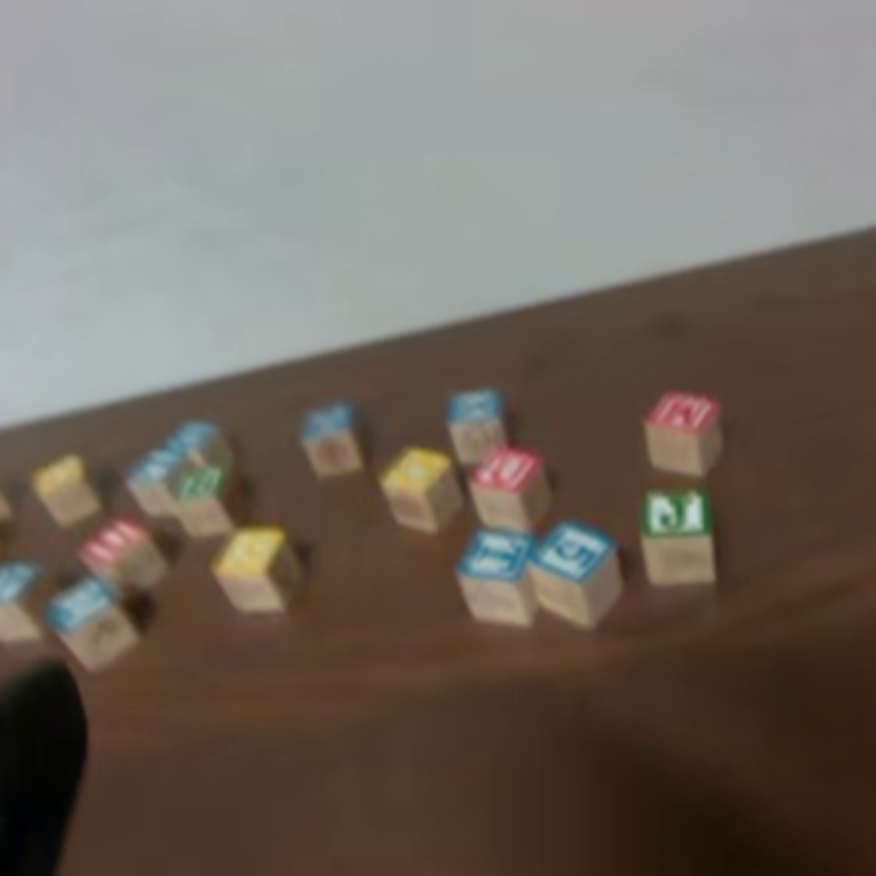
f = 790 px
left/right shift for the green block near (x=680, y=514) - Right by 3.7 inches.
L/R of the cube near (x=684, y=414) w.r.t. gripper - Right.
forward end effector travel left to the cube near (x=684, y=414) - 12.2 inches.
the green block near (x=680, y=514) approach depth from the fingertips - 9.4 inches.
